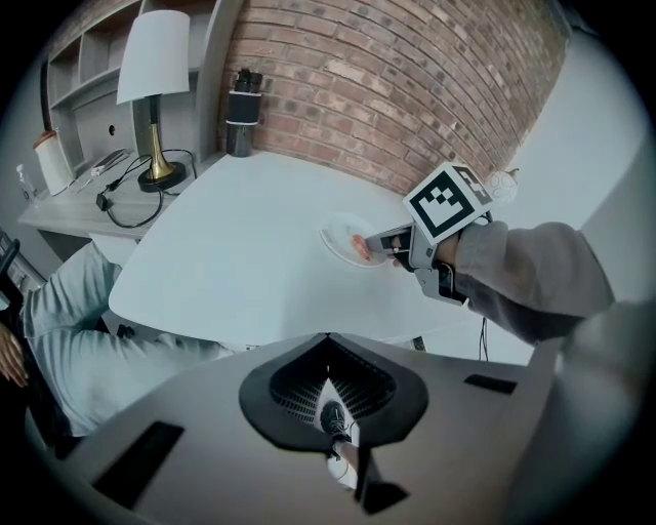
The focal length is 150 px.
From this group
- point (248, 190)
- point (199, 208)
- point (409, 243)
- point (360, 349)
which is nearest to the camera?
point (360, 349)

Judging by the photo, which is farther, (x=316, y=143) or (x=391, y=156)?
(x=391, y=156)

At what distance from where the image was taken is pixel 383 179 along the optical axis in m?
0.605

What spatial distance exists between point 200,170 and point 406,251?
536 millimetres

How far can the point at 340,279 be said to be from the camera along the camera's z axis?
0.765 feet

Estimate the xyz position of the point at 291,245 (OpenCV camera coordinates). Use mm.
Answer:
(-55, -22, 242)

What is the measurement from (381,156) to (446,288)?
576 millimetres

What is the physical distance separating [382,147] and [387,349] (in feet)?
2.176

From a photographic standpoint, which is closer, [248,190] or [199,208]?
[199,208]

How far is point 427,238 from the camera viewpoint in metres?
0.147

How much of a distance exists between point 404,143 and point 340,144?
0.826ft

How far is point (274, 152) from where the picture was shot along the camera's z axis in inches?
19.05

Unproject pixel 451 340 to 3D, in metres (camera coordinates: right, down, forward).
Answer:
(0.735, 0.479, 0.698)

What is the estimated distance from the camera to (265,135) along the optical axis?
0.433m

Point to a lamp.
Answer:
[153,72]

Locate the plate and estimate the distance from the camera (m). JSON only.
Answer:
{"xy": [340, 234], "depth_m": 0.293}

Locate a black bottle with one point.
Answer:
(241, 111)

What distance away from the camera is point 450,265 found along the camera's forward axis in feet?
0.501

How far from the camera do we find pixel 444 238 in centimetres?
13.3

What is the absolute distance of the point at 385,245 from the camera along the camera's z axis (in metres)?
0.230
